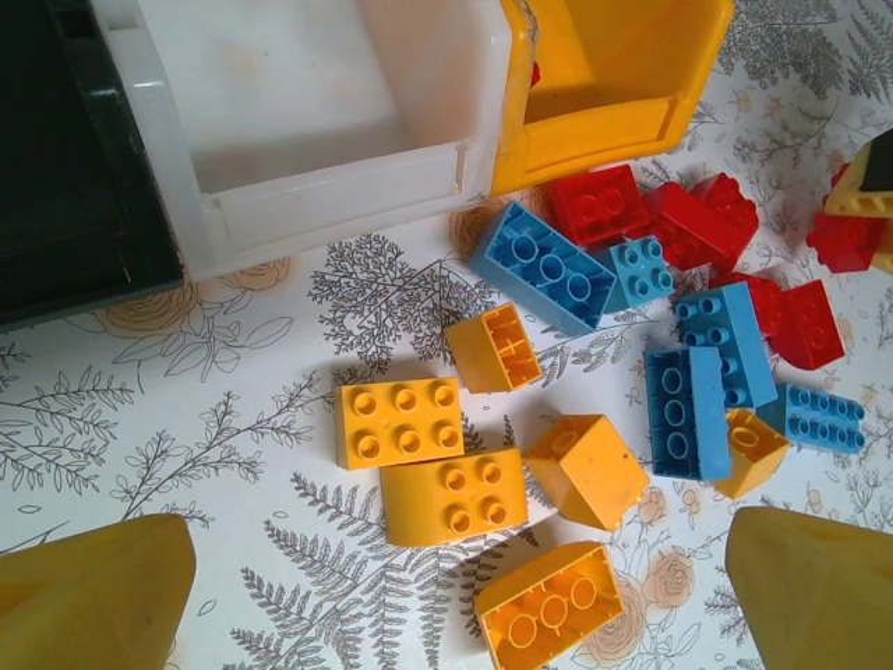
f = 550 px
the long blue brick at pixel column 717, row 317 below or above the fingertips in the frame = above
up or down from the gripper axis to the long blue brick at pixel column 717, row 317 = down
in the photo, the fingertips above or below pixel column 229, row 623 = above
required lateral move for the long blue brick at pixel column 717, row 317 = right
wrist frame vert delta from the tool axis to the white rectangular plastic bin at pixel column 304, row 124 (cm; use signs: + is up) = 5.2
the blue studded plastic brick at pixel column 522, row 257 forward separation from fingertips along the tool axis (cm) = 17.0
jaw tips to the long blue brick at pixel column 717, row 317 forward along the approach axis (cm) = 18.5
